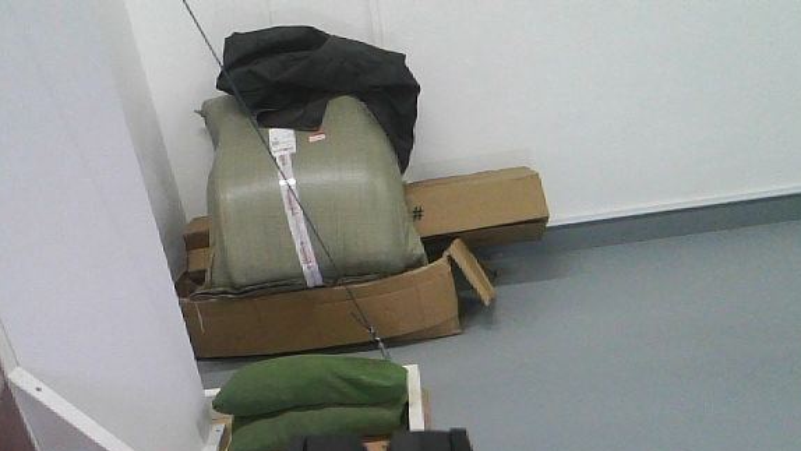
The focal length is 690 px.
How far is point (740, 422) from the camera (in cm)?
155.7
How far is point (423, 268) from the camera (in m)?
1.99
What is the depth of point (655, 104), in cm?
235.1
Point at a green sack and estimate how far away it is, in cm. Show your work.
Location: (309, 380)
Edges: (219, 391), (407, 373)
Span in pixels = √((407 - 219)² + (391 - 373)²) = 189 px
Physical span ≈ 45.1 cm
Depth = focal length × physical span / span in pixels = 690 × 45.1 / 189 = 164.7 cm
